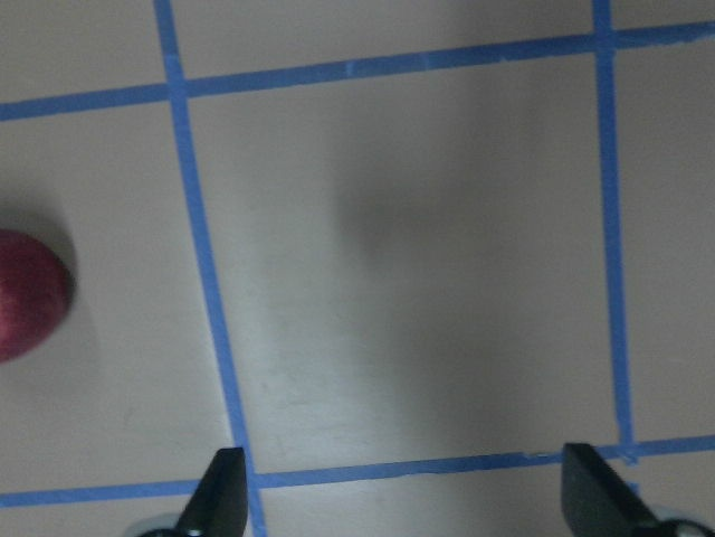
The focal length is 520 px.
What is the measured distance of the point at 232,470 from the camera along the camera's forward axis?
134mm

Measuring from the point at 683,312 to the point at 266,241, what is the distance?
0.819 ft

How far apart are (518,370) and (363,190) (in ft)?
0.470

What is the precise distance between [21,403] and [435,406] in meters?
0.261

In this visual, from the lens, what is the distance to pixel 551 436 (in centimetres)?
32.1

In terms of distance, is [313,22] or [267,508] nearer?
[313,22]

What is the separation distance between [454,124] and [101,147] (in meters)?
0.201

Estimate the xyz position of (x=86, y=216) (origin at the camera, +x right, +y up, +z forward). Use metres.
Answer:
(-0.161, 0.032, 0.305)

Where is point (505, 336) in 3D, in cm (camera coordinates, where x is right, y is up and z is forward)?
(8.7, -3.9, 31.1)

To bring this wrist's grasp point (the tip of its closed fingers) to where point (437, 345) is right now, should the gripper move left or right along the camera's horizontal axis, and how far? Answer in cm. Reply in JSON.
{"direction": "right", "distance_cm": 3.4}

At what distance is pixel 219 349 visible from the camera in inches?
12.50

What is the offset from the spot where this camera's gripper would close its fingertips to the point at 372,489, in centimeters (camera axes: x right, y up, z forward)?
(-0.5, -8.2, 17.1)

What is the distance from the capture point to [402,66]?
0.284 m

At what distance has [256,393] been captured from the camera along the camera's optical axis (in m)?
0.322

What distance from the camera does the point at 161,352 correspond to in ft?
1.046

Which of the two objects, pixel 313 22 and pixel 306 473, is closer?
pixel 313 22

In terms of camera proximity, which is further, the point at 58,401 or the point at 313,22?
the point at 58,401

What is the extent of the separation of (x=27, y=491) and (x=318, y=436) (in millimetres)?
197

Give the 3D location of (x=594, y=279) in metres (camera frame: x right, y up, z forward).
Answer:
(0.137, -0.005, 0.303)

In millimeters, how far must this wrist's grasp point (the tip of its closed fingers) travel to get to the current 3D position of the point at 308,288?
162

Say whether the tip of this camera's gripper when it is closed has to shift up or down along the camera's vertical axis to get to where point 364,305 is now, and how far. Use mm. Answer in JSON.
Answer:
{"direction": "up", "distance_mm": 36}

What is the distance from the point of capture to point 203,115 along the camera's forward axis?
0.960 feet

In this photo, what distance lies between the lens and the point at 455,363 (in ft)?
1.033

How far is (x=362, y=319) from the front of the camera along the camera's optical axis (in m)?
0.312

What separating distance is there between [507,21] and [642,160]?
0.354 ft
